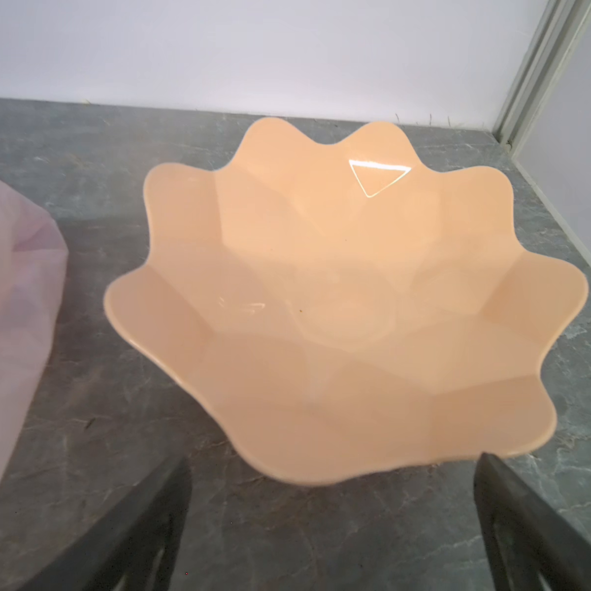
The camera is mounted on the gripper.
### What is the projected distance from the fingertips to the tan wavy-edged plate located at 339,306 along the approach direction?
approximately 13.2 cm

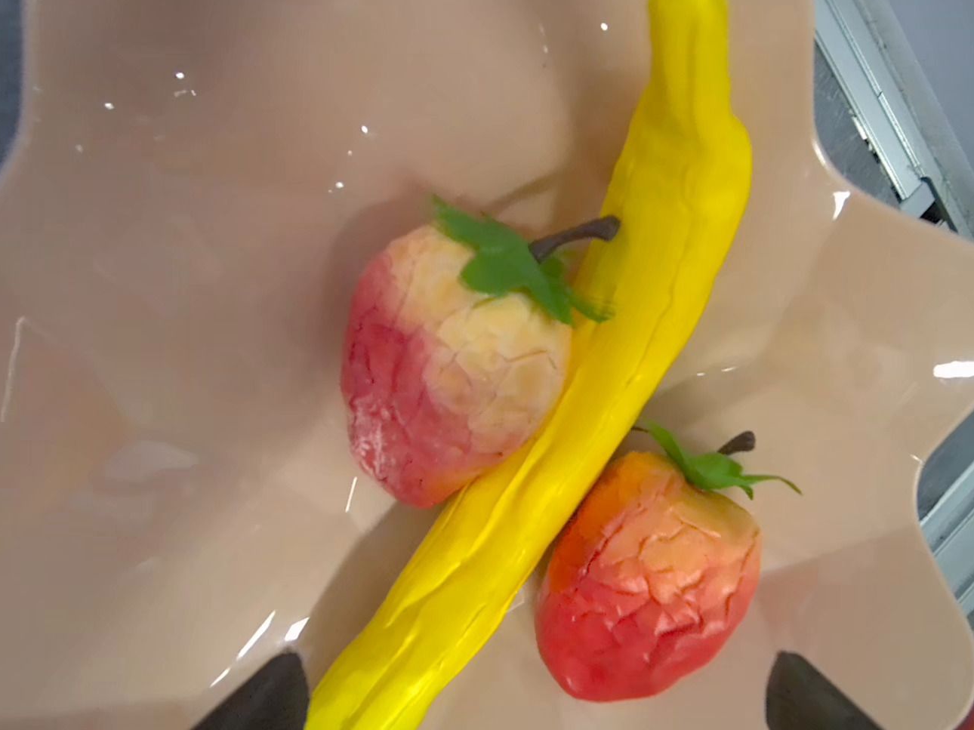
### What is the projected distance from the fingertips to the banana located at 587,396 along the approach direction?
approximately 5.2 cm

